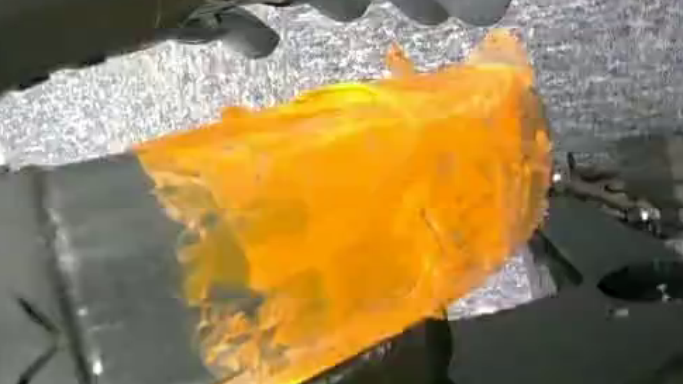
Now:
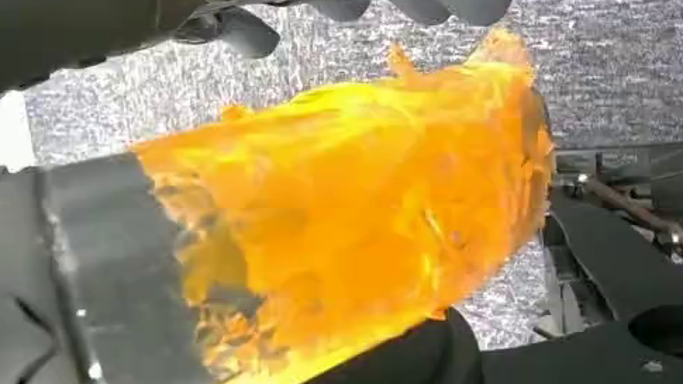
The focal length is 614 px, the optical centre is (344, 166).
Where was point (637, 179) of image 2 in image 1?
[609, 174]
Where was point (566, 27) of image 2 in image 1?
[527, 35]
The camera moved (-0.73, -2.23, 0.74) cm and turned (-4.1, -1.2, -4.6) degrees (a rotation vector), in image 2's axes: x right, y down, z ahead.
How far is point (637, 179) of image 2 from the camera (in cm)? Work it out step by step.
Same point in image 1: (609, 174)
Lens distortion: small
With the camera's turn undone = (609, 174) rotated by (4.1, 1.2, 4.6) degrees = (625, 152)
Parallax in y = 152 - 179 = -27 px
Pixels from centre = 152 - 166 = -14 px
Depth = (focal length * move down - pixels from centre * move ahead) / parallax = (614 * (-2.23) - (-14) * 0.74) / (-27) = (-1369.22 - (-10.36)) / (-27) = -1358.86 / (-27) = 50.3 cm
